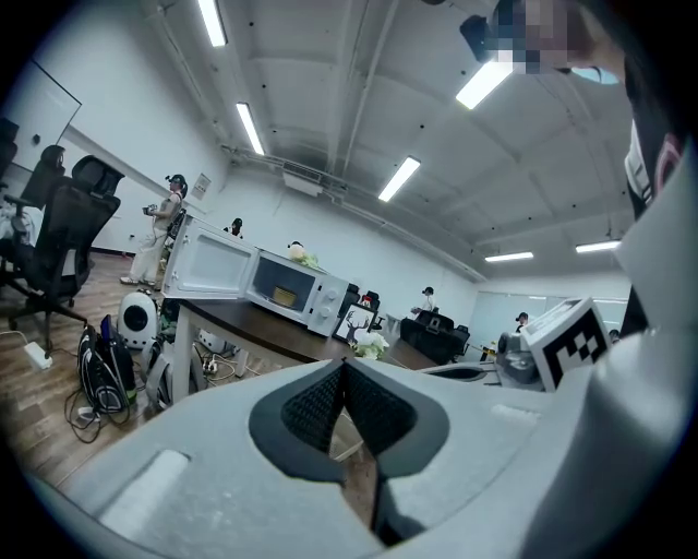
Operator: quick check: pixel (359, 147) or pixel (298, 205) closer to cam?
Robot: pixel (359, 147)
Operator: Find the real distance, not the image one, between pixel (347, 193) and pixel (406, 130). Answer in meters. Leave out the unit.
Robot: 2.0
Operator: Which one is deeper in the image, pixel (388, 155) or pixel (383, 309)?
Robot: pixel (383, 309)
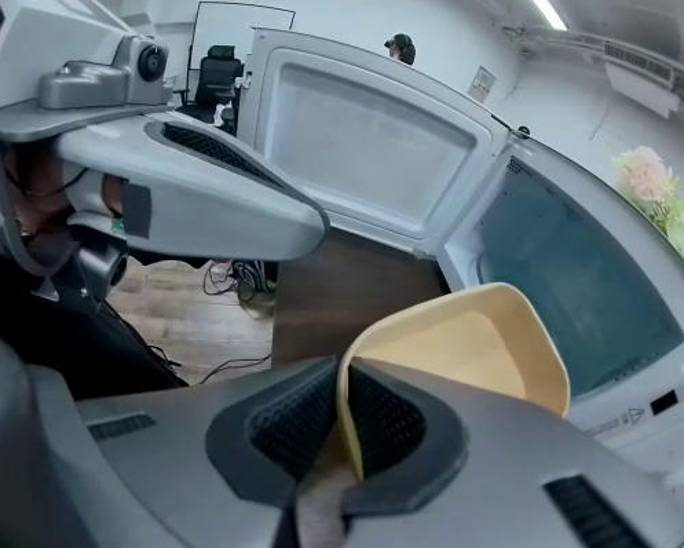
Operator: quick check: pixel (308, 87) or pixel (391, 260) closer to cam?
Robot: pixel (308, 87)
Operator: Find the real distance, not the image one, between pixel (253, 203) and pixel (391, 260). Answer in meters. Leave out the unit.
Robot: 0.3
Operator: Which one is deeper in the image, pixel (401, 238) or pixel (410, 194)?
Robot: pixel (401, 238)
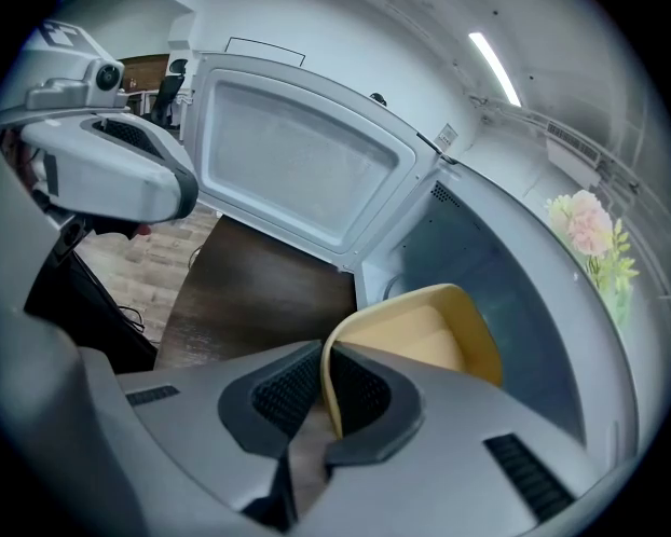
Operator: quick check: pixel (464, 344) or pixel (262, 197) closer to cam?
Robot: pixel (464, 344)
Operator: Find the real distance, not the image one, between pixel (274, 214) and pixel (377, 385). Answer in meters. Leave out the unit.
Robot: 0.3
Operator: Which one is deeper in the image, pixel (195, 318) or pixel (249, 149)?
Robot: pixel (249, 149)
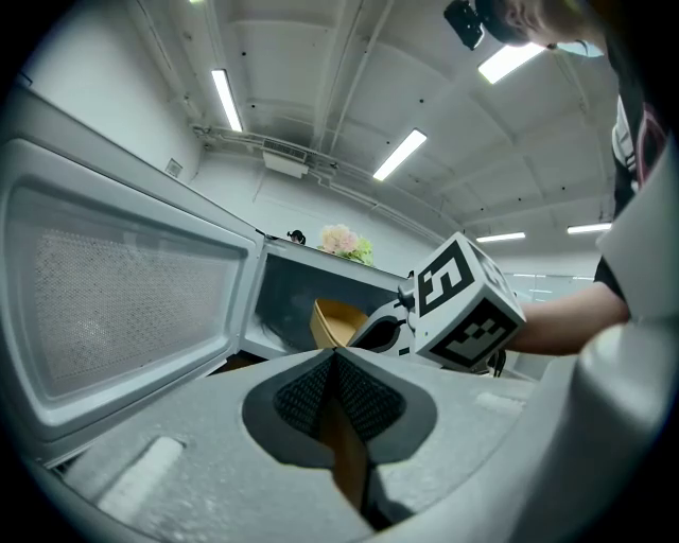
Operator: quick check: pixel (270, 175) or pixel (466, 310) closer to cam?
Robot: pixel (466, 310)
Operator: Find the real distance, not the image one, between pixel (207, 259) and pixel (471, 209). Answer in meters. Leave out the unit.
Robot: 5.2
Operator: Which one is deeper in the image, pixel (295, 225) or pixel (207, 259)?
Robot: pixel (295, 225)
